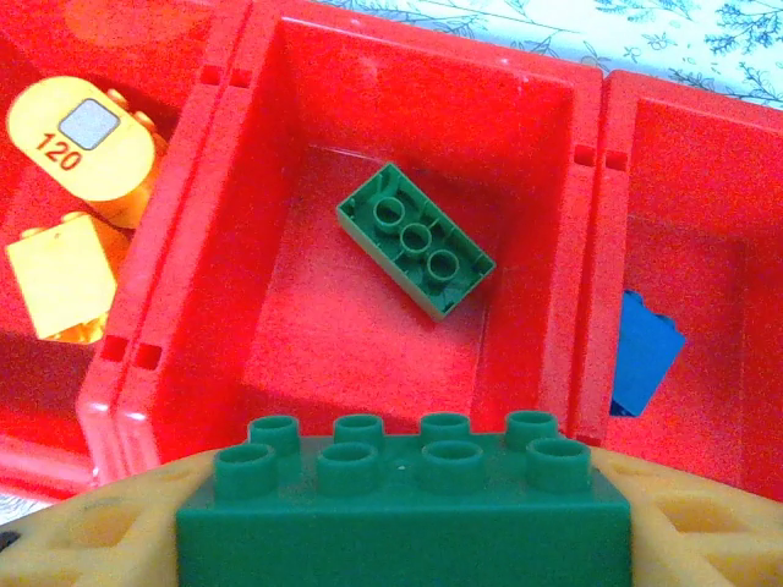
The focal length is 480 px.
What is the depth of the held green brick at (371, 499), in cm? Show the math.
True span ≈ 5.8 cm
Edge pixels: (187, 499), (625, 499)
Apparent span = 625 - 187 = 438 px
Depth = focal length · true span / apparent span = 480 · 5.8 / 438 = 6.4 cm
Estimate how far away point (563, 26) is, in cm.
25.7
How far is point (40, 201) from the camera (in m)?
0.21
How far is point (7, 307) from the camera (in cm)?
20.3
